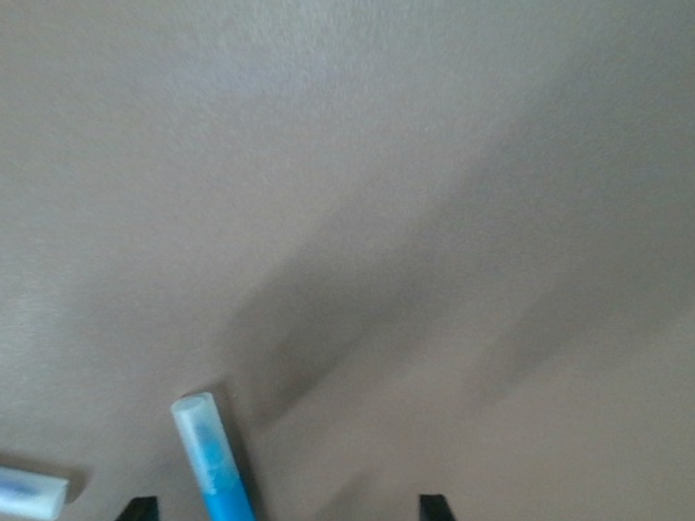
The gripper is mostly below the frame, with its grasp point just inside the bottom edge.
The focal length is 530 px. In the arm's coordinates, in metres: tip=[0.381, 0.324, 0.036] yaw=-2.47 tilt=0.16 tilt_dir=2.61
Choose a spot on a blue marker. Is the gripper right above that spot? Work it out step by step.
Blue marker: at (199, 421)
Going straight down, the gripper lands at: (288, 448)
Offset right in the image ≈ -0.031 m
Offset up in the image ≈ 0.017 m
Image right, in the arm's axes = (cos(yaw), sin(yaw)) = (cos(-2.47), sin(-2.47)) = (-0.783, -0.622)
Image up, in the arm's axes = (-sin(yaw), cos(yaw)) = (0.622, -0.783)
Move = offset right × image right + offset up × image up = -0.031 × (-0.783, -0.622) + 0.017 × (0.622, -0.783) = (0.035, 0.006) m
Goal = tip + move = (0.381, 0.324) + (0.035, 0.006) = (0.416, 0.330) m
Length of the move = √(0.035² + 0.006²) = 0.036 m
Lined up (within 0.02 m)? 0.036 ≥ 0.02, so no
